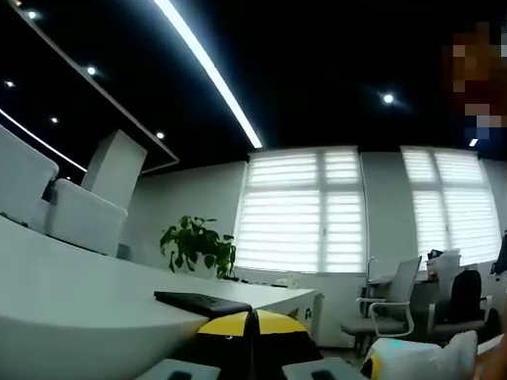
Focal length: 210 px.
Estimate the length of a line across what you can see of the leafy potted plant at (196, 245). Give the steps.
Real size ≈ 40.7 cm
Edges: (159, 240), (234, 251)
Apparent size = √((234 - 159)² + (251 - 240)²) = 76 px
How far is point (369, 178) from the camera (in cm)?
238.5
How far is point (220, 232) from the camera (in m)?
2.830
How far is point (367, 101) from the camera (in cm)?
202.6
